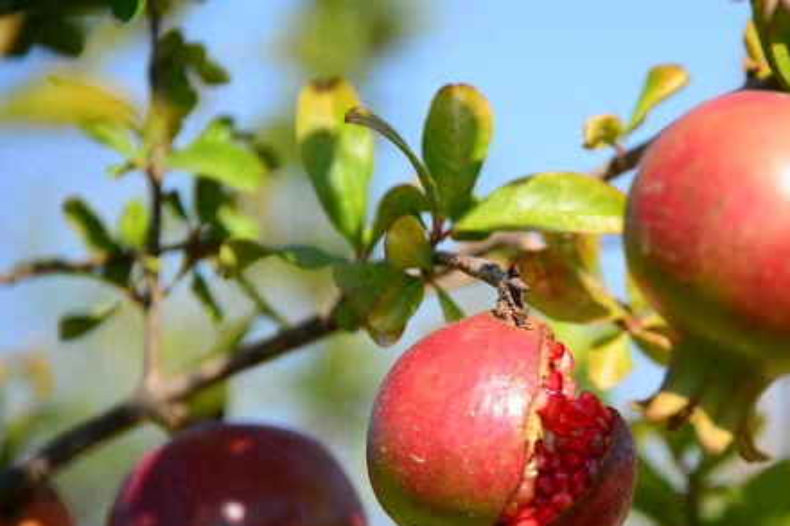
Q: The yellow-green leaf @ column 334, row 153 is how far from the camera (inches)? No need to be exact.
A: approximately 25 inches
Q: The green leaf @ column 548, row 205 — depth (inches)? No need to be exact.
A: approximately 23 inches
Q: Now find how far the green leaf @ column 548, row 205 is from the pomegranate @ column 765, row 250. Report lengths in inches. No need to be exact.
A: approximately 5 inches
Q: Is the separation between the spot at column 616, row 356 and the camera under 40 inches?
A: yes
